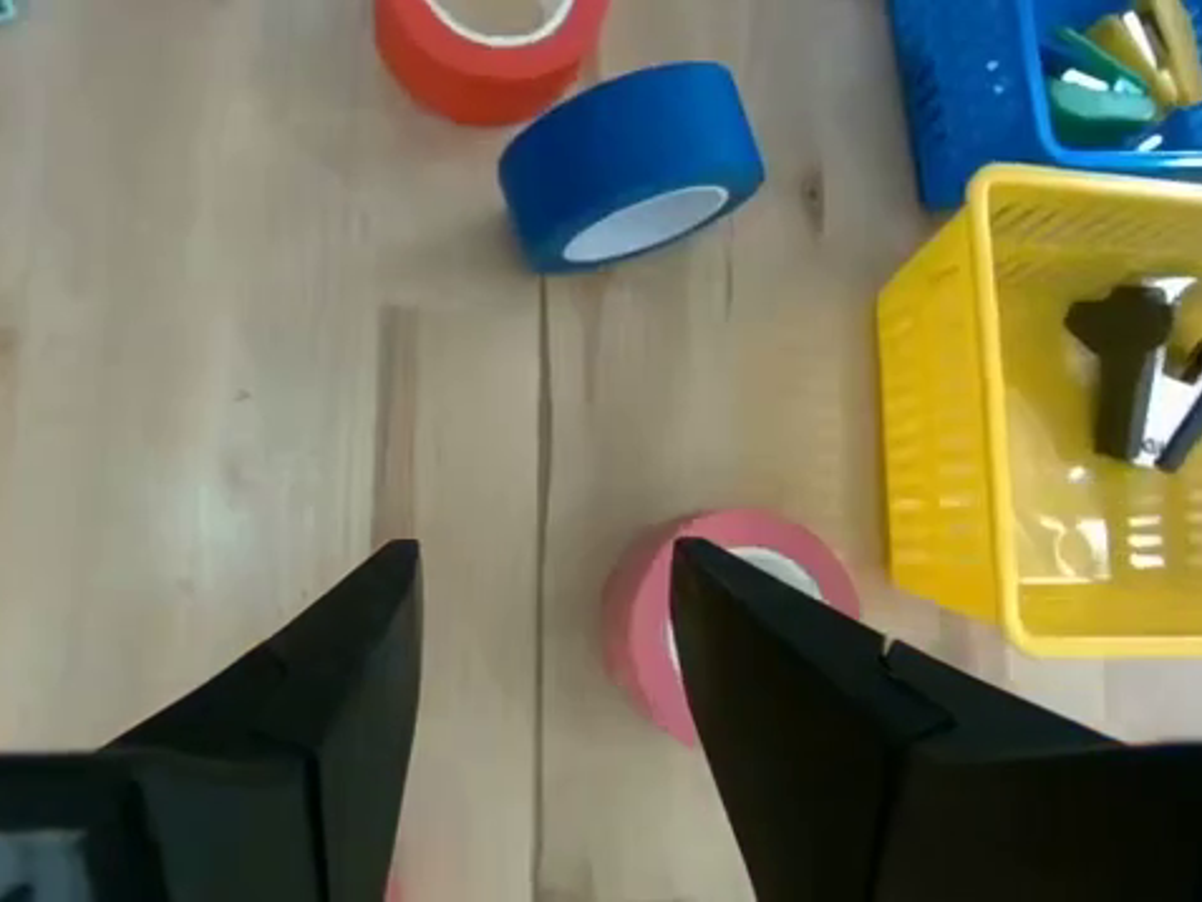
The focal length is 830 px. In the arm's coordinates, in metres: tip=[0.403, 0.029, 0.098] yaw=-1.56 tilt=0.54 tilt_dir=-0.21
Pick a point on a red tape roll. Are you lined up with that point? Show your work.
Red tape roll: at (482, 79)
Going straight down, the gripper lands at: (474, 587)
Error right in the image ≈ -0.002 m
Error up in the image ≈ 0.127 m
Image right, in the arm's axes = (cos(yaw), sin(yaw)) = (cos(-1.56), sin(-1.56)) = (0.011, -1.000)
Image up, in the arm's axes = (-sin(yaw), cos(yaw)) = (1.000, 0.011)
Move = error right × image right + error up × image up = -0.002 × (0.011, -1.000) + 0.127 × (1.000, 0.011) = (0.127, 0.003) m
Goal = tip + move = (0.403, 0.029) + (0.127, 0.003) = (0.530, 0.032) m
Length of the move = √(0.127² + 0.003²) = 0.127 m
Lined up (within 0.02 m)? 0.127 ≥ 0.02, so no
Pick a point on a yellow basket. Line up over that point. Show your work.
Yellow basket: at (1122, 560)
Going straight down, the gripper lands at: (474, 587)
Error right in the image ≈ 0.199 m
Error up in the image ≈ 0.007 m
Image right, in the arm's axes = (cos(yaw), sin(yaw)) = (cos(-1.56), sin(-1.56)) = (0.011, -1.000)
Image up, in the arm's axes = (-sin(yaw), cos(yaw)) = (1.000, 0.011)
Move = error right × image right + error up × image up = 0.199 × (0.011, -1.000) + 0.007 × (1.000, 0.011) = (0.009, -0.199) m
Goal = tip + move = (0.403, 0.029) + (0.009, -0.199) = (0.412, -0.170) m
Length of the move = √(0.009² + (-0.199)²) = 0.199 m
Lined up before the move (within 0.02 m)? 0.199 ≥ 0.02, so no
